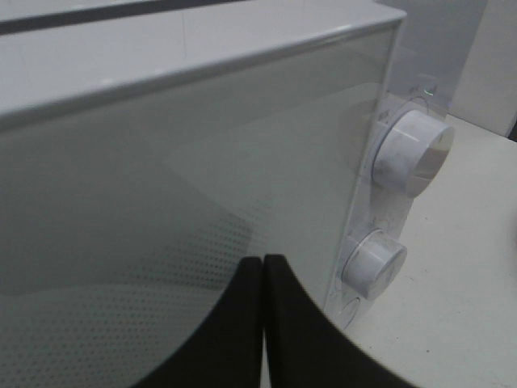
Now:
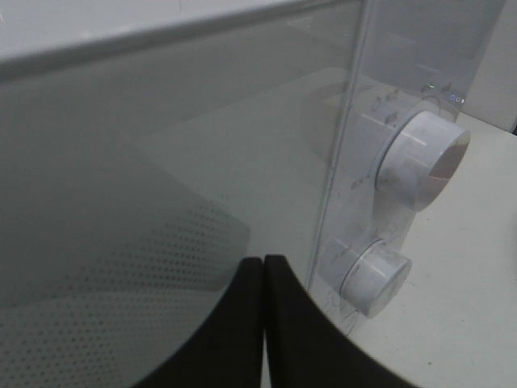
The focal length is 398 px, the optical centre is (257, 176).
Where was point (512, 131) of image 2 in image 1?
[508, 136]
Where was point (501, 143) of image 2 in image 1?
[497, 147]
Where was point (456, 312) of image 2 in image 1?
[452, 304]
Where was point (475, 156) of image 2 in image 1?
[472, 160]
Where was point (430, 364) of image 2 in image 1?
[428, 351]
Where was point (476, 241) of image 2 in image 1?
[472, 239]
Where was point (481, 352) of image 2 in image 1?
[476, 341]
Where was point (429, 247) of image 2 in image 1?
[427, 245]
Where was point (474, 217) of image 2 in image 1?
[471, 217]
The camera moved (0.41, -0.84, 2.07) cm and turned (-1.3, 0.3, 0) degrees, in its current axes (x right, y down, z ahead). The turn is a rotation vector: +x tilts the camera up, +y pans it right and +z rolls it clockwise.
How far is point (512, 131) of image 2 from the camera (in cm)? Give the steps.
In image 1: (508, 136)
Lens distortion: small
Corrected for the turn = (508, 136) rotated by (1.3, -0.3, 0) degrees = (506, 127)
Disparity in x = 506 - 512 = -6 px, too small to triangulate
Estimated depth ≈ 55.7 cm
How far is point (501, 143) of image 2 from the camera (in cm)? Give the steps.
In image 1: (497, 147)
Lens distortion: small
Corrected for the turn = (497, 147) rotated by (1.3, -0.3, 0) degrees = (495, 138)
Disparity in x = 495 - 501 = -6 px, too small to triangulate
Estimated depth ≈ 52.4 cm
